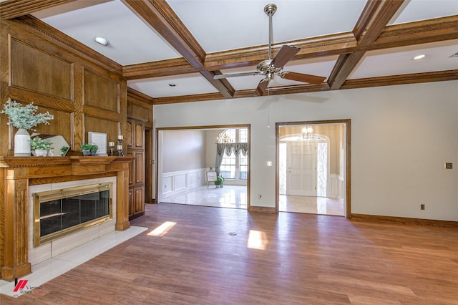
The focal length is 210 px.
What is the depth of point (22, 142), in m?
2.395
